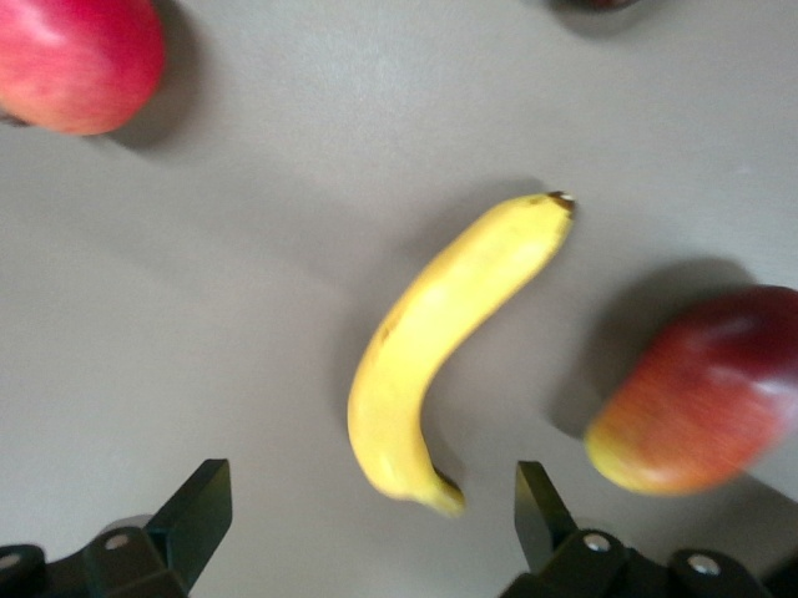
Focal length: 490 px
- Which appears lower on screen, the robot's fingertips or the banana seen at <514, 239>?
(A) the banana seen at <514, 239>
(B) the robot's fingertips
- B
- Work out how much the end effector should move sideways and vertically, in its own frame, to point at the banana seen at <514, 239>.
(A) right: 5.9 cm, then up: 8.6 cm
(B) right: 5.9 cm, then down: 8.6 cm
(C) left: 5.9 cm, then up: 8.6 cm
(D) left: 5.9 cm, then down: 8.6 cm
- A
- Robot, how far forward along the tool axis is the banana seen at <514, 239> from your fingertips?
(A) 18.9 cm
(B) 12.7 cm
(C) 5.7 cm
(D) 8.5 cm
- C
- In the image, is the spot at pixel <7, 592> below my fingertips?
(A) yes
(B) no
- A
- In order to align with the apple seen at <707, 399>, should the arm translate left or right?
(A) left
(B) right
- B
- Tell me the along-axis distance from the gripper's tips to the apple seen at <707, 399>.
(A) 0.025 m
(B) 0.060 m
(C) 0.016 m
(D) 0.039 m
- D
